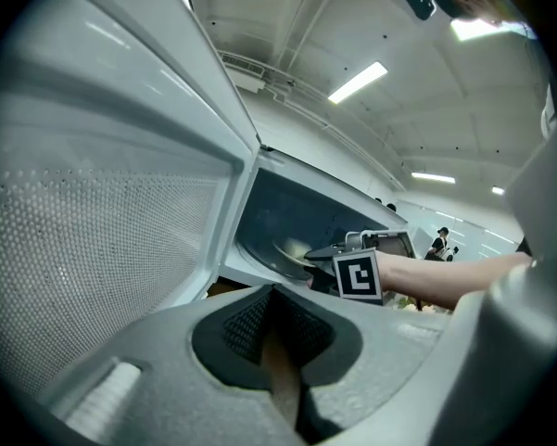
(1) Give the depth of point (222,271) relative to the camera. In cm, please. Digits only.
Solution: 24.1
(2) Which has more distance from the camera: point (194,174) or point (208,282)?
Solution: point (208,282)
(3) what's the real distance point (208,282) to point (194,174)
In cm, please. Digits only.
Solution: 17.1
